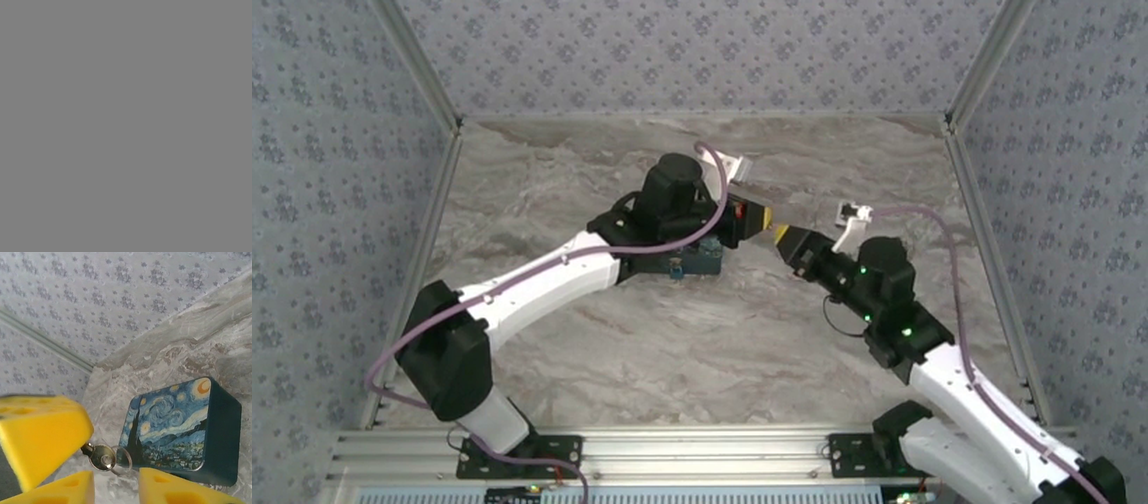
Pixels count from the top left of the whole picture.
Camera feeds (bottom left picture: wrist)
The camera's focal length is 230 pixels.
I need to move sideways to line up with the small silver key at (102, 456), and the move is 0.7 cm left.
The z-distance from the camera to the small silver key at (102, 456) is 11.2 cm.
